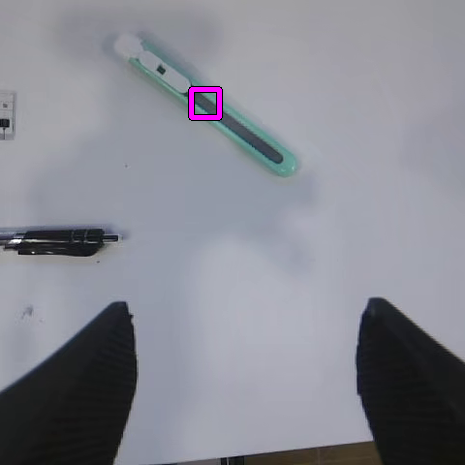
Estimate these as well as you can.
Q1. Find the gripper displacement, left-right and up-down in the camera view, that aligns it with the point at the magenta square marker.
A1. 1.9 cm to the left; 1.7 cm up

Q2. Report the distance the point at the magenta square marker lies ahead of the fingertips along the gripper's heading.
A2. 18.2 cm

